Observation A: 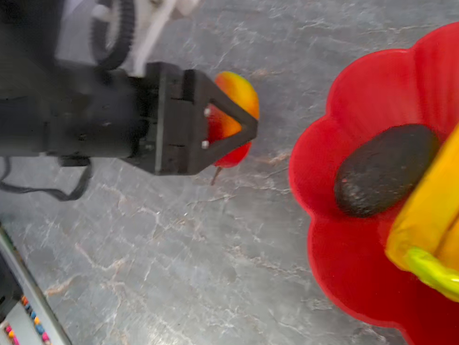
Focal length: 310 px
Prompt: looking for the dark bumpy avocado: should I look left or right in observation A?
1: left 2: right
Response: 2

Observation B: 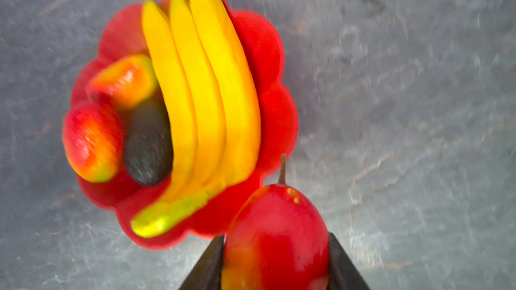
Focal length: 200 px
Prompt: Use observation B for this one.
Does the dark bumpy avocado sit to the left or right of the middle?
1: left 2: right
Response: 1

